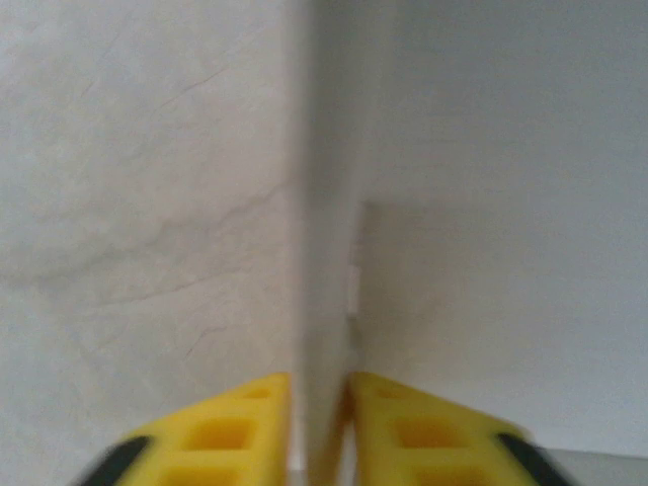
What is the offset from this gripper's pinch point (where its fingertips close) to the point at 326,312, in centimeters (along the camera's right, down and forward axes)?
(0.2, -1.6, 2.2)

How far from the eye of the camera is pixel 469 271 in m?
0.119

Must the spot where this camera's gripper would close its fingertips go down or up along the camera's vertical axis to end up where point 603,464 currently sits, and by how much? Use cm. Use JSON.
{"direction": "down", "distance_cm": 3.3}

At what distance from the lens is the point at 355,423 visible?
0.075 m

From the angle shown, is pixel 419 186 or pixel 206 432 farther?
pixel 419 186

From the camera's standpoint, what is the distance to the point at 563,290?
121mm

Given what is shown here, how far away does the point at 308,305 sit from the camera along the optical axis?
0.115m

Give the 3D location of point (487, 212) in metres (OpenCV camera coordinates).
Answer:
(0.051, -0.010, 0.120)

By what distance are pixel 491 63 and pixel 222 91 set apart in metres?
0.082

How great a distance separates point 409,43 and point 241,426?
0.113 metres

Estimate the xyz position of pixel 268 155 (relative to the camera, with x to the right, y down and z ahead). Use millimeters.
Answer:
(-14, -26, 116)

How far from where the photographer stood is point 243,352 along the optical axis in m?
0.115

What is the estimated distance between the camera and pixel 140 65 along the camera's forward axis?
11.4cm

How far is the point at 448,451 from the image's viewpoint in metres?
0.059

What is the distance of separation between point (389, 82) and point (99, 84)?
8.4 cm

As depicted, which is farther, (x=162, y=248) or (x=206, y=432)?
(x=162, y=248)

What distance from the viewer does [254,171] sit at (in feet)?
0.379

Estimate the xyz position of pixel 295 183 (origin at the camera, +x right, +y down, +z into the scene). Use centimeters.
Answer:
(-0.7, -1.8, 11.6)

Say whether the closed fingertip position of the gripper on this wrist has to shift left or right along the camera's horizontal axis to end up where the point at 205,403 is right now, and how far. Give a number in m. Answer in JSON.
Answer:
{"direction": "left", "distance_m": 0.022}

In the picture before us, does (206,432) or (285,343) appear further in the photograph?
(285,343)

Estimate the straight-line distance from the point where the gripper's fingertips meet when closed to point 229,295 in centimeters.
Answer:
4.0

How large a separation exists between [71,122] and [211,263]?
0.057 metres

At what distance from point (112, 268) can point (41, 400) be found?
42mm

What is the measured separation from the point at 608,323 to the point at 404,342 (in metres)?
0.065

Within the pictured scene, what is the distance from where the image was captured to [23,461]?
110mm
